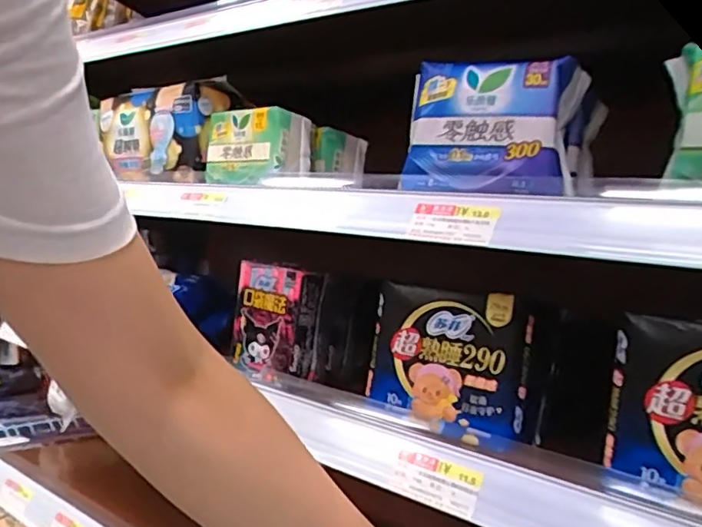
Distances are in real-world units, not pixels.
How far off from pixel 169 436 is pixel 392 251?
0.318 meters

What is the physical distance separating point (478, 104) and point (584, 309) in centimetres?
16.3

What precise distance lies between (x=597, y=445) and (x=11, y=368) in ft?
4.146

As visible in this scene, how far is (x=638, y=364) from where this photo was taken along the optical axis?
0.354m

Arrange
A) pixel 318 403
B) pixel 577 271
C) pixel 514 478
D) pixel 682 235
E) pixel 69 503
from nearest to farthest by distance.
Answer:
pixel 682 235
pixel 514 478
pixel 577 271
pixel 318 403
pixel 69 503

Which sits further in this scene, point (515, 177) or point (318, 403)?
point (318, 403)

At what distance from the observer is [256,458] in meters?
0.347

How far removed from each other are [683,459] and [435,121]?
10.61 inches

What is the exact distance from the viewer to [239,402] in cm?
34.3

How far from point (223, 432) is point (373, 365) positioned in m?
0.170

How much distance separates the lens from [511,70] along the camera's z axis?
0.395 metres

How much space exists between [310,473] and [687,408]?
0.752 feet

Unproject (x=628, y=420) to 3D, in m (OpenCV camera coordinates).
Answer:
(0.169, 0.096, 0.353)

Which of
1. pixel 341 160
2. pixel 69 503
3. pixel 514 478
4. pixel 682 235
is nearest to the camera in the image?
pixel 682 235

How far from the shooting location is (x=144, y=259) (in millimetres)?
308

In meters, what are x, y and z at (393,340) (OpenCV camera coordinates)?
(0.034, 0.062, 0.464)

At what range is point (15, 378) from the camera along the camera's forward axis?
1.257 metres

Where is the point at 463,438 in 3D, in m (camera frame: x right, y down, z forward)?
(0.083, 0.130, 0.429)

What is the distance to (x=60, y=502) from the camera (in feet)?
2.236

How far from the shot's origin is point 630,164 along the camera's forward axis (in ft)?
1.294

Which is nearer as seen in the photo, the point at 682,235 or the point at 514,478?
the point at 682,235

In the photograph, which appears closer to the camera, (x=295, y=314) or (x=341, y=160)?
(x=295, y=314)

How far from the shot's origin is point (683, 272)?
1.078ft
